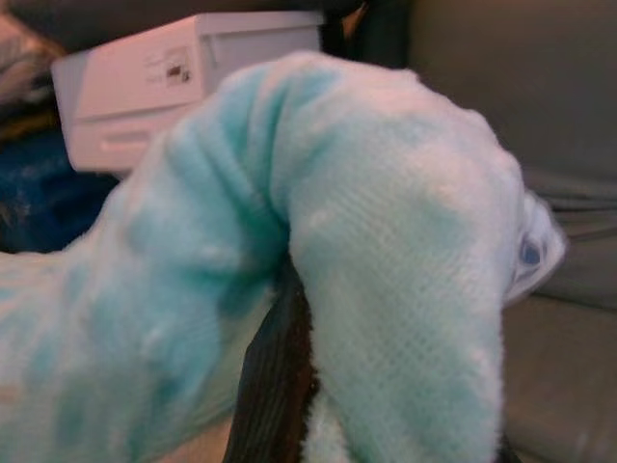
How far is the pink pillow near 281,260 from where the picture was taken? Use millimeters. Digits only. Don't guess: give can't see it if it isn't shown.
can't see it

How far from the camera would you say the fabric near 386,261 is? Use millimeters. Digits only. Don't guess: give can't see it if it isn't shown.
56

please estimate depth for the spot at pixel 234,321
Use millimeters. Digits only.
88

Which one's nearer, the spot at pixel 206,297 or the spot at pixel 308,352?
spot at pixel 308,352

